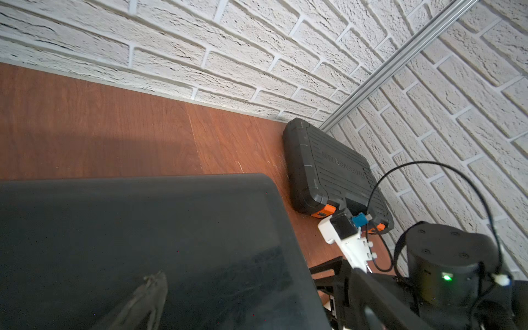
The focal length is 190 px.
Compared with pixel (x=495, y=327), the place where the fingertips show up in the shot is higher.
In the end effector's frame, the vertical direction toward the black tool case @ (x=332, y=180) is down.
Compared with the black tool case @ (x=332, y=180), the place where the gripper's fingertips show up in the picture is lower.
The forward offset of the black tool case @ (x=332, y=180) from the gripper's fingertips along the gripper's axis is 35.4 centimetres.
